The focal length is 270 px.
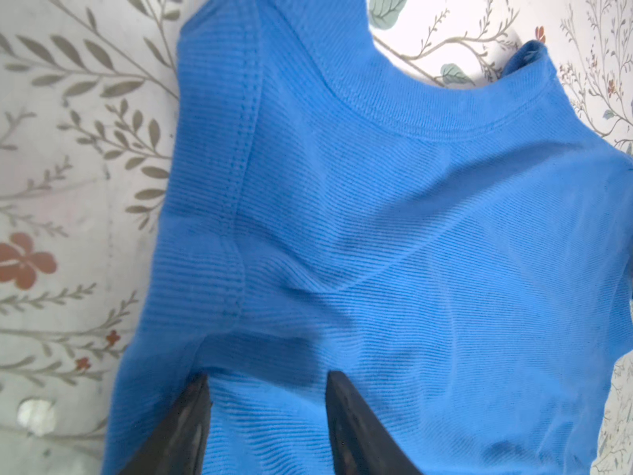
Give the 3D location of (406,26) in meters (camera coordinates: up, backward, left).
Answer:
(0.091, -0.131, -0.040)

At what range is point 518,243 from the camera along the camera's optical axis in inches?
6.88

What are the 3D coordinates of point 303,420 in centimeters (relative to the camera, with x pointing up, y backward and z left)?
(-6.8, -10.7, 0.6)

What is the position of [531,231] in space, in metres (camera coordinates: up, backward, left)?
(0.004, -0.182, -0.125)

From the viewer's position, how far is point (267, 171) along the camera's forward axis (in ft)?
0.288

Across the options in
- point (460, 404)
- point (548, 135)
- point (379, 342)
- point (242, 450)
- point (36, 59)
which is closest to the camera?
point (36, 59)

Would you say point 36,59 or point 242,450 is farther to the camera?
point 242,450

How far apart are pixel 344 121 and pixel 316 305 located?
67 mm

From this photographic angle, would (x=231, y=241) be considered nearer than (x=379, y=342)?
Yes

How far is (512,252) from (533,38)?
120 mm

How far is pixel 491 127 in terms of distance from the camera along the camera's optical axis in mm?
160

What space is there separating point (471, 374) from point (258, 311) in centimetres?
13.4

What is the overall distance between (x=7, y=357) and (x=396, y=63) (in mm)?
173

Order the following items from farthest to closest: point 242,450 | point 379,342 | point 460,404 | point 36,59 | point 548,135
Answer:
point 548,135, point 460,404, point 379,342, point 242,450, point 36,59

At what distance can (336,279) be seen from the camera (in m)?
0.106

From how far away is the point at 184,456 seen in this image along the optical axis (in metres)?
0.065

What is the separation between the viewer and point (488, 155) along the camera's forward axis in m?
0.161

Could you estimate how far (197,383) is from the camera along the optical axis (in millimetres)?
77

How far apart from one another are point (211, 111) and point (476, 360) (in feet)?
0.582

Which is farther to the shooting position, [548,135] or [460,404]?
[548,135]

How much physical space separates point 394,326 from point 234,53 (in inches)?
4.58

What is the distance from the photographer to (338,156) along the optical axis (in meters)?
0.104

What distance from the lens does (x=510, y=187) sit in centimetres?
15.9
